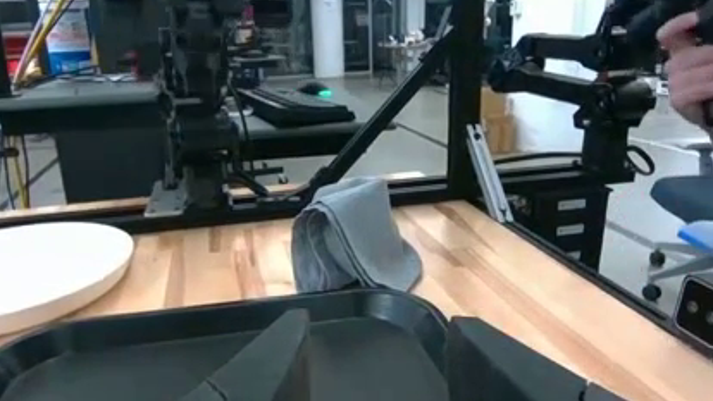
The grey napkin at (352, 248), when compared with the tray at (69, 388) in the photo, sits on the right.
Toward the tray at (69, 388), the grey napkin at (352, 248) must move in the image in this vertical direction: down.
